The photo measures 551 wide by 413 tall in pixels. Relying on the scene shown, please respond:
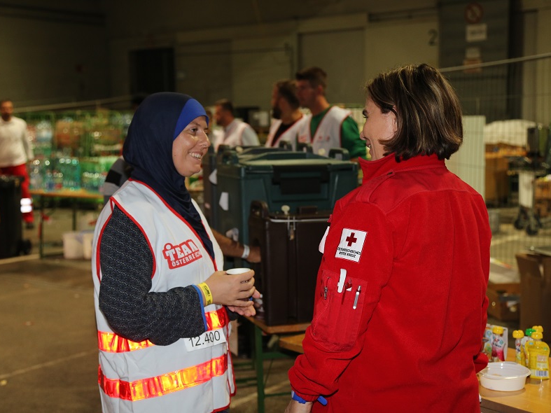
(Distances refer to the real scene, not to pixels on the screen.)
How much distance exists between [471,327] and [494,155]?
966cm

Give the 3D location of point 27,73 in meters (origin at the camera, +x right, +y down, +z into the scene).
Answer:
(-6.89, -3.69, 18.87)

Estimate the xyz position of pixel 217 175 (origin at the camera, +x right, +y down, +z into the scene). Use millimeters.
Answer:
(-358, -192, 4175)

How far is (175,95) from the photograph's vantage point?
211 cm

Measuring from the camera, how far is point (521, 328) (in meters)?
5.04

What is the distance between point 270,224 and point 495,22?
39.7ft

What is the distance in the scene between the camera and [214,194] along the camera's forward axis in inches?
172

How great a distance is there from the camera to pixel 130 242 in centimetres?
193

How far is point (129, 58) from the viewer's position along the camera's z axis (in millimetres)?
20550

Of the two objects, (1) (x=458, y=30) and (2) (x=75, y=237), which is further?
(1) (x=458, y=30)

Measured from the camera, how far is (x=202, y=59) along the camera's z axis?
18829mm

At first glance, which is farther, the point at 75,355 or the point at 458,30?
the point at 458,30

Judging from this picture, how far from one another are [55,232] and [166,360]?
367 inches

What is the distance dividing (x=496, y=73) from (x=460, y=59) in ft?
3.26

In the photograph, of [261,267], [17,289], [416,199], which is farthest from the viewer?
[17,289]

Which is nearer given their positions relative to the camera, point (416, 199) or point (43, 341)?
point (416, 199)

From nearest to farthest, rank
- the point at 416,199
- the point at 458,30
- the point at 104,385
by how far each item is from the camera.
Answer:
the point at 416,199 → the point at 104,385 → the point at 458,30

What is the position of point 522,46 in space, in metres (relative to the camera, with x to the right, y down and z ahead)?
(5.04, -3.27, 13.78)

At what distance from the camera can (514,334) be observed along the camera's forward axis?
2.71 m

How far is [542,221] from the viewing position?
8786mm

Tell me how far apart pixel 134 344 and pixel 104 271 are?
25 cm

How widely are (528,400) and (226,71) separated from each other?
1684 cm

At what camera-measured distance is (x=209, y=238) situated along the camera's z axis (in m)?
2.27
